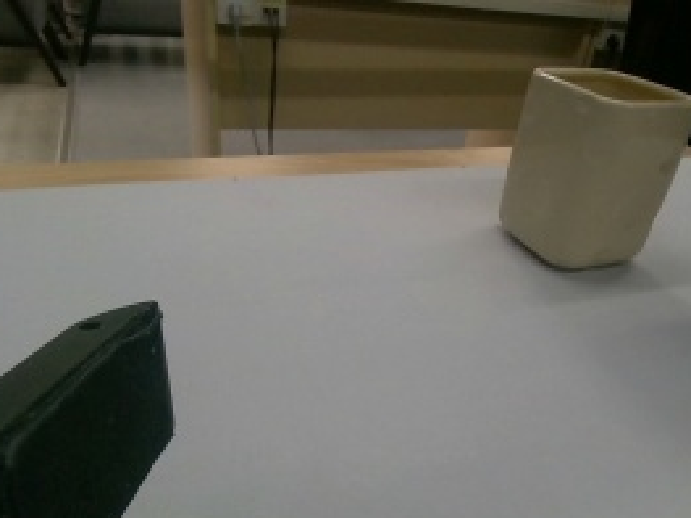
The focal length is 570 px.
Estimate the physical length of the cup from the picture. It comes to about 13.7 cm.
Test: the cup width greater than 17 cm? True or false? false
